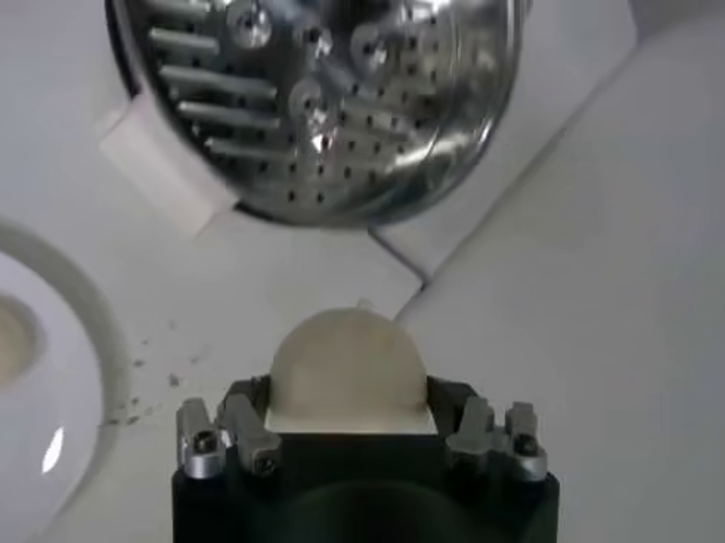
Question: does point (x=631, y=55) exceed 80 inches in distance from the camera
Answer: No.

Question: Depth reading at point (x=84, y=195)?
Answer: 17.3 inches.

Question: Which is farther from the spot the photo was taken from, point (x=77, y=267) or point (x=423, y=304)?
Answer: Point (x=423, y=304).

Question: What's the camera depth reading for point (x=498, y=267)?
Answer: 23.8 inches.

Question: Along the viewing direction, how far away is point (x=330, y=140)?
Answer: 15.8 inches.

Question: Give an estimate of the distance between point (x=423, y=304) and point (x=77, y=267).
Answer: 15.4 inches.

